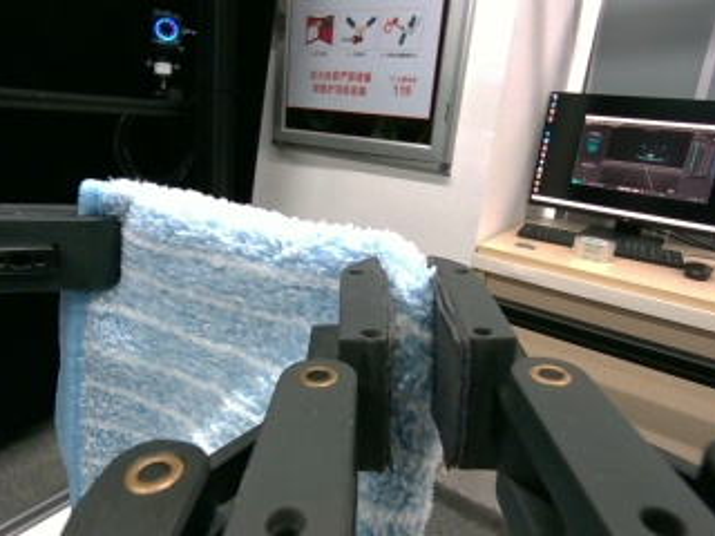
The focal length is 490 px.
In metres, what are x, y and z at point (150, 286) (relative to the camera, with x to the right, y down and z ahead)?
(-0.070, 0.006, 0.165)

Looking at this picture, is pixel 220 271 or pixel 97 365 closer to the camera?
pixel 220 271

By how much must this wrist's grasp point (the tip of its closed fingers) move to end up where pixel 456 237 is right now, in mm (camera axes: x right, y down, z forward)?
(259, -88, 1201)

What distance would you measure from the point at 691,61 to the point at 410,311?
1.784 m

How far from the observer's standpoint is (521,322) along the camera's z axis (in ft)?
3.123

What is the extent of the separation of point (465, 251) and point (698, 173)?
26.55 inches

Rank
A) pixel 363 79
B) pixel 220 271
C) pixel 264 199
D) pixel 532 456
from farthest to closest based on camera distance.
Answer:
pixel 264 199 → pixel 363 79 → pixel 220 271 → pixel 532 456

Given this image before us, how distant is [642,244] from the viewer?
1378mm

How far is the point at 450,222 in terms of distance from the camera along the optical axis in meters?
1.316

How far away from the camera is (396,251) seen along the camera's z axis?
0.121 m

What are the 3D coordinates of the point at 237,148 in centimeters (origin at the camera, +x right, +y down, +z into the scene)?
(-34.0, -34.1, 138.5)

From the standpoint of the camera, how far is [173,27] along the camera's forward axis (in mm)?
1257

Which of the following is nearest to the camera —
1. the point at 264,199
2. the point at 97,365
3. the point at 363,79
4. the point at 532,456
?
the point at 532,456

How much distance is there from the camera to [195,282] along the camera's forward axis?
0.522 ft

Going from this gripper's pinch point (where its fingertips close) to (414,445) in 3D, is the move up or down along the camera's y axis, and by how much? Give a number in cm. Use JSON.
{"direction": "down", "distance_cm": 3.0}

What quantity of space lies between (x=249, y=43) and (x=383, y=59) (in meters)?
0.359

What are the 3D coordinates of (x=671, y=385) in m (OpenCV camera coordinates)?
(0.737, 0.276, 1.127)

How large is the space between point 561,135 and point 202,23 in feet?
3.579

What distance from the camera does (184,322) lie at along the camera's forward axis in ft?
0.535

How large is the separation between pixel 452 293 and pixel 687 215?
1.551 metres

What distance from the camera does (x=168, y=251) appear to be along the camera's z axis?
0.530ft

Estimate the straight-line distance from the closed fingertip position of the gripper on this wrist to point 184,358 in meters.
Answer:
0.090

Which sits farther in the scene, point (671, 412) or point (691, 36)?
point (691, 36)

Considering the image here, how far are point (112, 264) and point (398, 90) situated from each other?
1.255 m

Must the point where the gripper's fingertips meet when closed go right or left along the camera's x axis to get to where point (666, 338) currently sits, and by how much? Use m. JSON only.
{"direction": "right", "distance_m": 0.684}

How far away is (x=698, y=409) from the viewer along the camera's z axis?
1.102m

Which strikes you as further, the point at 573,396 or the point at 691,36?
the point at 691,36
